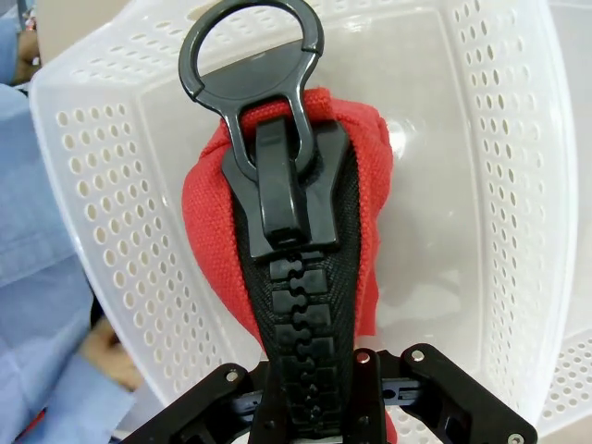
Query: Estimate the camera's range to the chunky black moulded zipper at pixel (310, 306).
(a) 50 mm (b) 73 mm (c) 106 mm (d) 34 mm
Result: b
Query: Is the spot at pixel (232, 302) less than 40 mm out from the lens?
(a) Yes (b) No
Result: b
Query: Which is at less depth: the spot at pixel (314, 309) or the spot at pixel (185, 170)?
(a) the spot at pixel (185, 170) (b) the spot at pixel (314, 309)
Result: b
